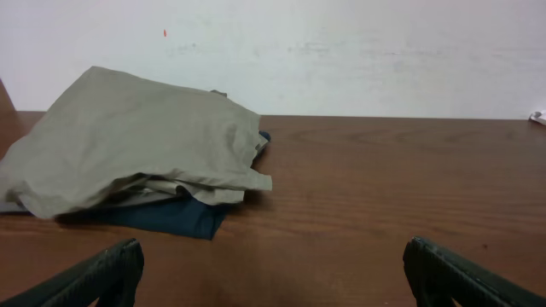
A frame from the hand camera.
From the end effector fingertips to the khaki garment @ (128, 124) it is 32.4 cm.
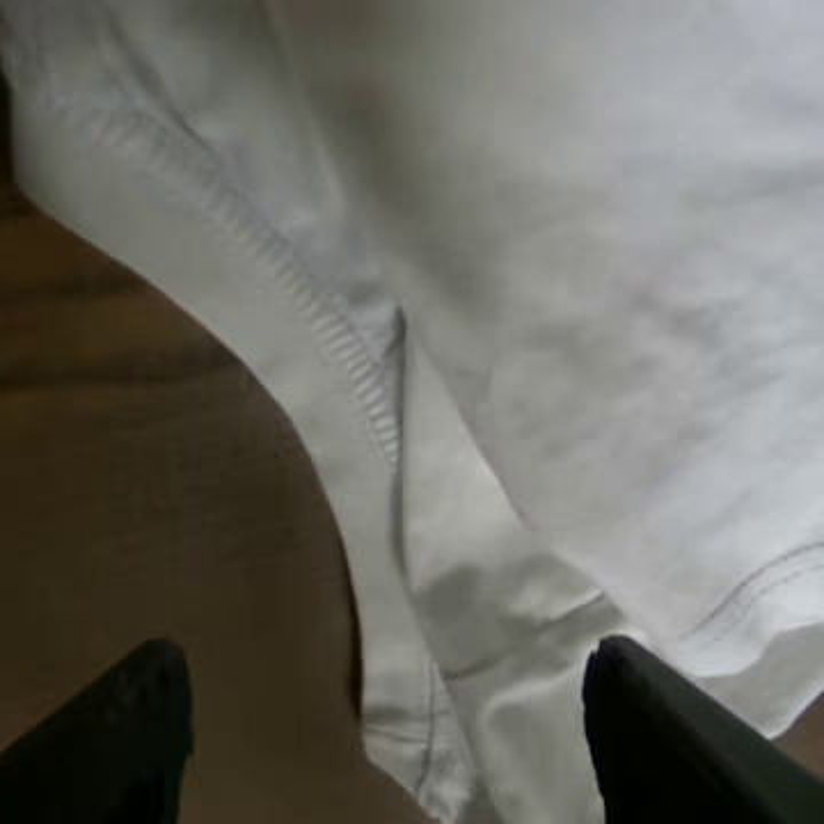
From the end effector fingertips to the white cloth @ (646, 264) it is 8.2 cm.
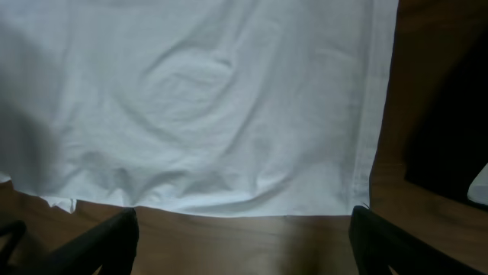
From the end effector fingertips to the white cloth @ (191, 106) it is 21.6 cm.
